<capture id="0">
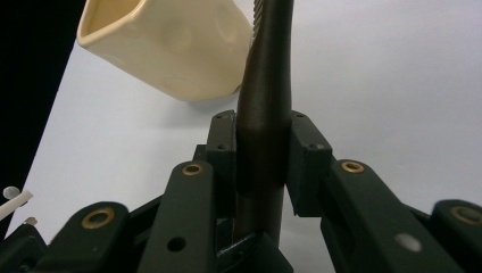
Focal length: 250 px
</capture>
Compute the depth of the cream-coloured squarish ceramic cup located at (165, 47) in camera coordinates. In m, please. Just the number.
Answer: 0.159
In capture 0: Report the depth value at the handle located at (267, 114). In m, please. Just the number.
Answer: 0.090
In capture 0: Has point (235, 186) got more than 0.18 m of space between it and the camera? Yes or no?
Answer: no
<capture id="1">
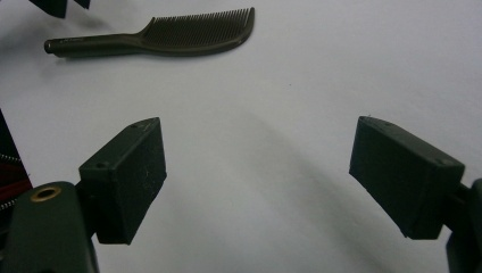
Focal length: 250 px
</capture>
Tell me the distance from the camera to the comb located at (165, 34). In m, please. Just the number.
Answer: 0.225
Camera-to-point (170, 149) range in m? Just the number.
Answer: 0.174
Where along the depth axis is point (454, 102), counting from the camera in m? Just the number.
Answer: 0.134
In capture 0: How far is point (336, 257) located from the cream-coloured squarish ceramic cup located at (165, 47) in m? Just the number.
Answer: 0.149
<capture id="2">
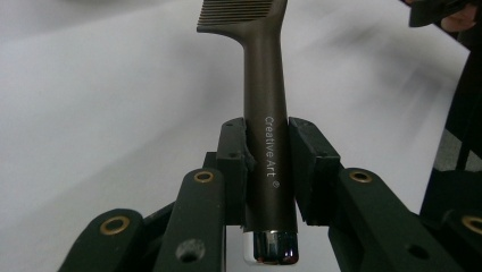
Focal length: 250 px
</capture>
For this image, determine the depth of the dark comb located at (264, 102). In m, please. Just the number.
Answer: 0.094
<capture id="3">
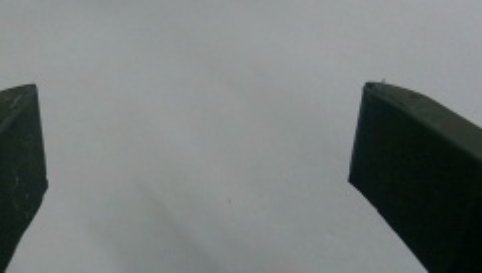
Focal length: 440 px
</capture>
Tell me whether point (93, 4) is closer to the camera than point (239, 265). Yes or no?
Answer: no
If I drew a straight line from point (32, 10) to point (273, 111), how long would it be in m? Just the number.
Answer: 0.135
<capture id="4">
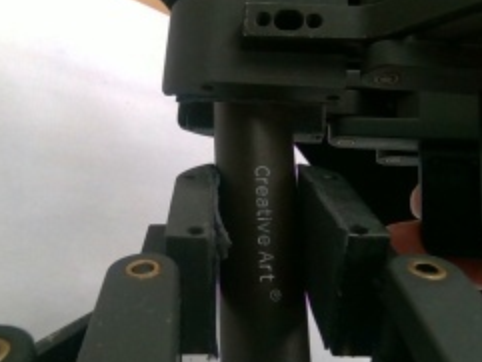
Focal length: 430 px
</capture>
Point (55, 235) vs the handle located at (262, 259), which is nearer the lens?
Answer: handle located at (262, 259)
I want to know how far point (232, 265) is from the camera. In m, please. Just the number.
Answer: 0.089
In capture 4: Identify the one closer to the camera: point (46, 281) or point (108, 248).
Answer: point (46, 281)
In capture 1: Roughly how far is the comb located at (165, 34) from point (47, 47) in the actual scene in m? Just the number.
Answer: 0.131
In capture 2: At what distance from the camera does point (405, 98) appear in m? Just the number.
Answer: 0.280
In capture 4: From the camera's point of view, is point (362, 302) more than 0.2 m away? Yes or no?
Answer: no
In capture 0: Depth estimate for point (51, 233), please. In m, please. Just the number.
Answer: 0.332
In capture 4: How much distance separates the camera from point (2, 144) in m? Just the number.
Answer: 0.167
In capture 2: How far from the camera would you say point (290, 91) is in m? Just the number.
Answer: 0.225
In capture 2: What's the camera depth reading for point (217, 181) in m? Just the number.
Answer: 0.067
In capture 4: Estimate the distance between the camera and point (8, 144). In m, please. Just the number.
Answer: 0.170
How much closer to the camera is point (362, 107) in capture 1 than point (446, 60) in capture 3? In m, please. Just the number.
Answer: 0.097
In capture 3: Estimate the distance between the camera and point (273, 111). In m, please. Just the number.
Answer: 0.207
